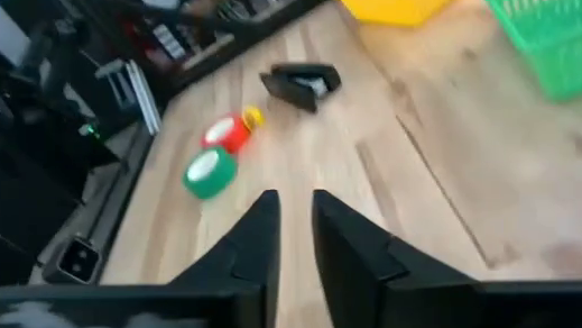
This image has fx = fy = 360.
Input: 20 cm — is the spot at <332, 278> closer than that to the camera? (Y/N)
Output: Y
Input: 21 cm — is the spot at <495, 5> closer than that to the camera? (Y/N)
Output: N
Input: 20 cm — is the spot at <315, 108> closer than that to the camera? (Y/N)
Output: N
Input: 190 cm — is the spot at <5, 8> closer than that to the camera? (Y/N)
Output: N
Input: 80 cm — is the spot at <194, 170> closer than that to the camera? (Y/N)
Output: Y
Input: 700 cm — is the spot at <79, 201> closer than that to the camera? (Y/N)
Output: Y
